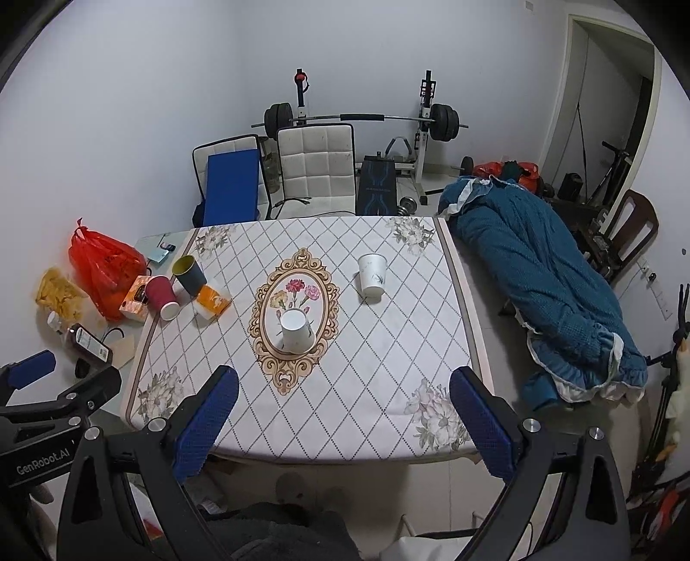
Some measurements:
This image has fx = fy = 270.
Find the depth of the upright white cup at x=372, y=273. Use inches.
It's roughly 25.2 inches from the lens.
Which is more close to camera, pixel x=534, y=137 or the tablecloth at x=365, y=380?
the tablecloth at x=365, y=380
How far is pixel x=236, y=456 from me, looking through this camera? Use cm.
Close to 41.9 centimeters.
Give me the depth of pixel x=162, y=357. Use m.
Depth: 0.537 meters.
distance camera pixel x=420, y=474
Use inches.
Roughly 37.5 inches.
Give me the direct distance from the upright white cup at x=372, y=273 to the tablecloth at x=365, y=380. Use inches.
They're about 10.1 inches apart.
